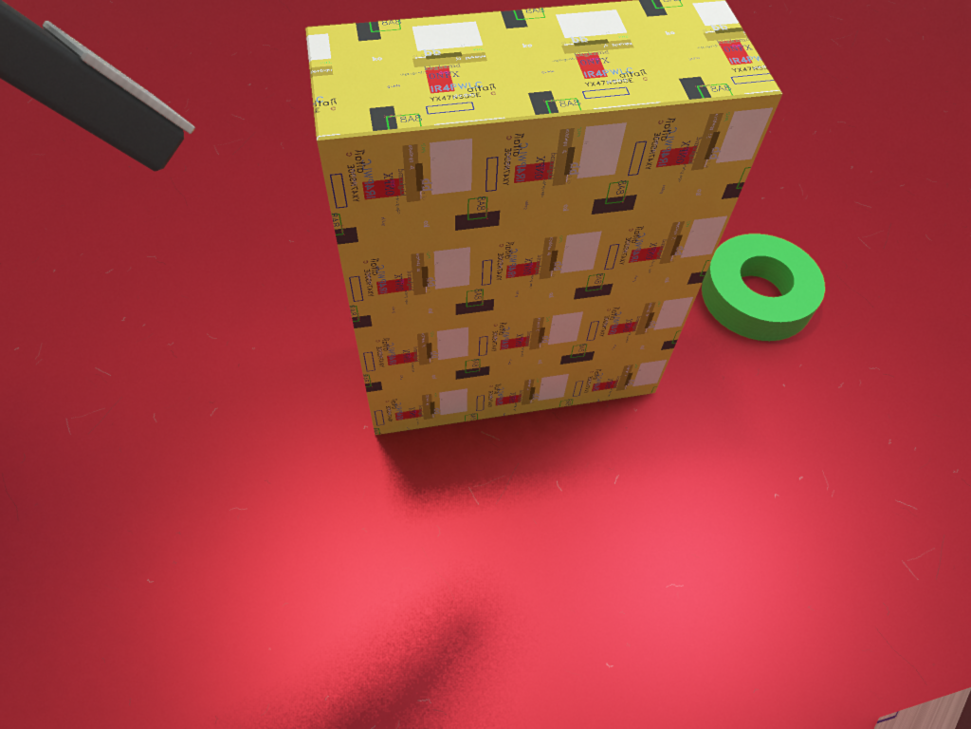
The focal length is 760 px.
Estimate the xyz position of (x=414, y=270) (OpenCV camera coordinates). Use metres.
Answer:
(-0.028, -0.037, 0.299)

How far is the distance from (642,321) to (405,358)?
0.11 m

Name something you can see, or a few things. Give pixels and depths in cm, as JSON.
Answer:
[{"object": "box", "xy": [530, 196], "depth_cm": 27.7}]

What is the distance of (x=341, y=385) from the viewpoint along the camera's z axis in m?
0.42

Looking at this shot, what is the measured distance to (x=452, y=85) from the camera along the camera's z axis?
254 millimetres

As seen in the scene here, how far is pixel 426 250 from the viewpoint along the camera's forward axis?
0.29 metres

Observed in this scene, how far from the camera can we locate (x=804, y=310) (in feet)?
1.43

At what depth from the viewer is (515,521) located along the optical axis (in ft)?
1.25

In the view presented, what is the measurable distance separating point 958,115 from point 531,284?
0.44 meters

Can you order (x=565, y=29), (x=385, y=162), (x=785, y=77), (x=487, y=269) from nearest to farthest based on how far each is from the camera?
1. (x=385, y=162)
2. (x=565, y=29)
3. (x=487, y=269)
4. (x=785, y=77)

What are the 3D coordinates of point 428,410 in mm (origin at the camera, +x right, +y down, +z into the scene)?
(-30, 24, 394)

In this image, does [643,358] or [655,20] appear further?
[643,358]

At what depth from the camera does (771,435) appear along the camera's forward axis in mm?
414

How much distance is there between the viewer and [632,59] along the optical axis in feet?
0.87

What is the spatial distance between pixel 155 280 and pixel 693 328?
32.6 centimetres

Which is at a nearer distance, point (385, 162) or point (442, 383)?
point (385, 162)

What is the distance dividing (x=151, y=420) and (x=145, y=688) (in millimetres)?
138

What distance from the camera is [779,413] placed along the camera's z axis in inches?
16.58
